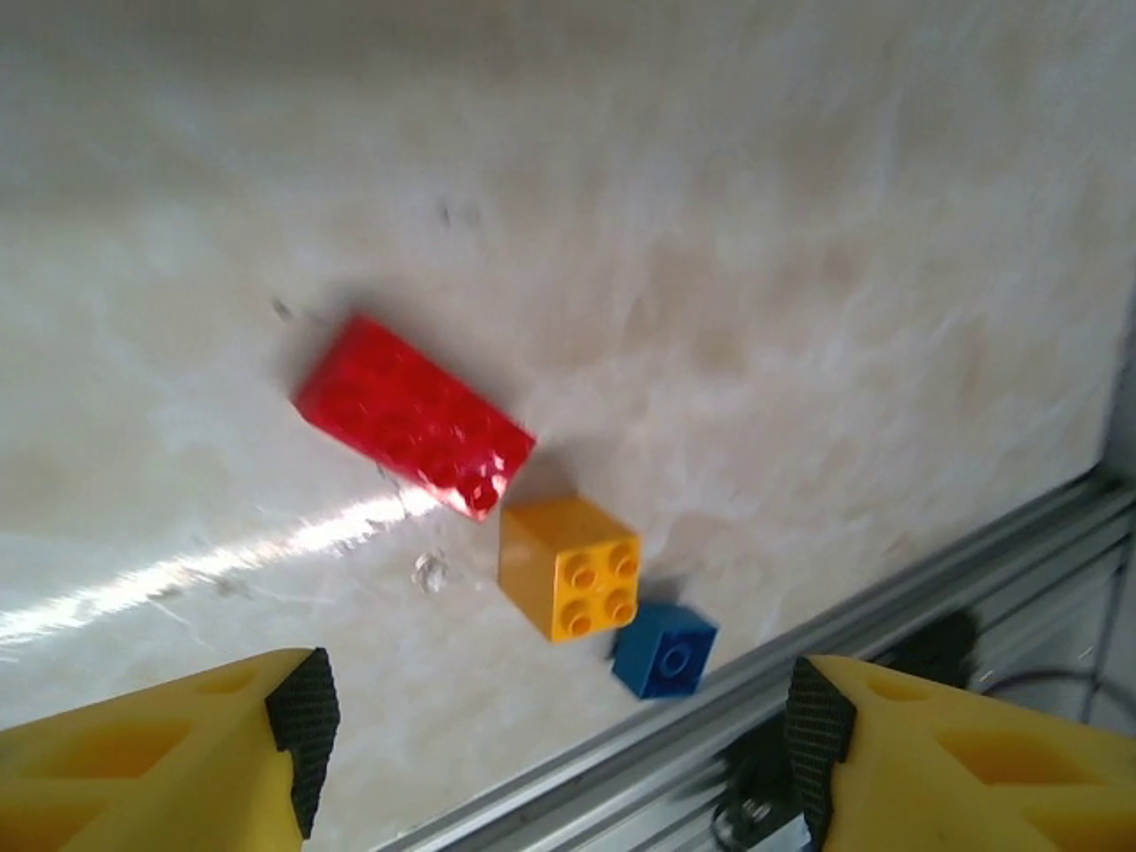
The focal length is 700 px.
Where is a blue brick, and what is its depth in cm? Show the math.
Position in the image: (664, 646)
Endpoints: (645, 699), (676, 606)
Span in the image = sqrt((676 - 645)**2 + (699 - 606)**2) = 98 px
Physical span ~ 3.8 cm
Distance from the camera = focal length * physical span / span in the image = 700 * 3.8 / 98 = 27.1 cm
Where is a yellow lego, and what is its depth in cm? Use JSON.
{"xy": [570, 558], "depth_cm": 21.1}
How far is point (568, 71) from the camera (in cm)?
20.6
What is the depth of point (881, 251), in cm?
29.8
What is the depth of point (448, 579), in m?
0.236
